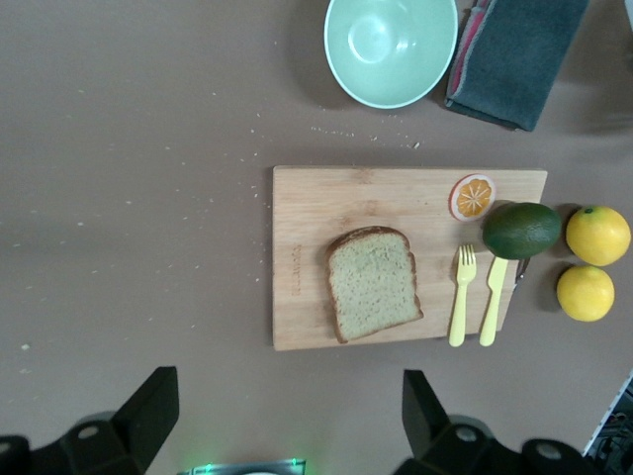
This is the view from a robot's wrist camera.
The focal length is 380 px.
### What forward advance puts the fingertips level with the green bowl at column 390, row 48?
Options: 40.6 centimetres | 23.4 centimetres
23.4 centimetres

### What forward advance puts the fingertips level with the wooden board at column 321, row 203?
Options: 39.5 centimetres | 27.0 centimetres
27.0 centimetres

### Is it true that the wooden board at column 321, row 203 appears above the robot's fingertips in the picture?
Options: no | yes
yes

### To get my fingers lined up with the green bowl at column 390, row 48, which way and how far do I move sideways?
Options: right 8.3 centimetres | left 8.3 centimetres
right 8.3 centimetres

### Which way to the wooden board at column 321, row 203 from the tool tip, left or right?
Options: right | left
right

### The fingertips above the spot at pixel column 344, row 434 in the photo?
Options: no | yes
yes

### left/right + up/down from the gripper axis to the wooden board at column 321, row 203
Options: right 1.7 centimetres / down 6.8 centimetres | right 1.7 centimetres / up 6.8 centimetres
right 1.7 centimetres / up 6.8 centimetres

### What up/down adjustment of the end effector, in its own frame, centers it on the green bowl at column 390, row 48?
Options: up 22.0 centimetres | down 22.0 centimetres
up 22.0 centimetres

